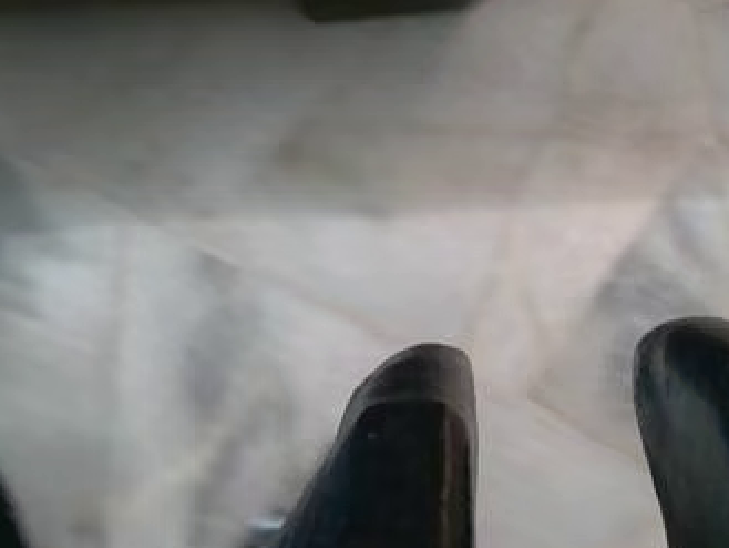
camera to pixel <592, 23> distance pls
65.7 centimeters
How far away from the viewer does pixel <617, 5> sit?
65.8 centimeters
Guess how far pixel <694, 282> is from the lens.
64.4 centimeters
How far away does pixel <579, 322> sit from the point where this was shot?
64.3 centimeters
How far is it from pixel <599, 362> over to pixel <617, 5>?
26.3 centimeters
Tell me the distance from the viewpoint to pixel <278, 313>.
64.5 centimeters
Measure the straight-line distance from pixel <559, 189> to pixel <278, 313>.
22.3 centimeters
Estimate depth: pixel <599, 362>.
64.1 centimeters
